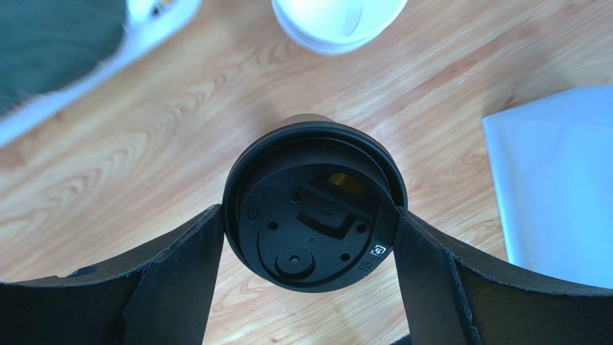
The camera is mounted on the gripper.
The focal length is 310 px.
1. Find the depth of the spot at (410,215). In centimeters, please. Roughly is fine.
The depth is 13 centimeters.
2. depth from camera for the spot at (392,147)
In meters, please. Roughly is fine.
0.34 meters.
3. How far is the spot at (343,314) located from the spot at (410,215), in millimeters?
About 302 millimeters apart.
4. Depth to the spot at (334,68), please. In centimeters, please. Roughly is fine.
It's roughly 32 centimeters from the lens.
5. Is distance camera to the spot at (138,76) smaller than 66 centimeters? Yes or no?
yes
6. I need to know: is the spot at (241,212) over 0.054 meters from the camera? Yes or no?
yes
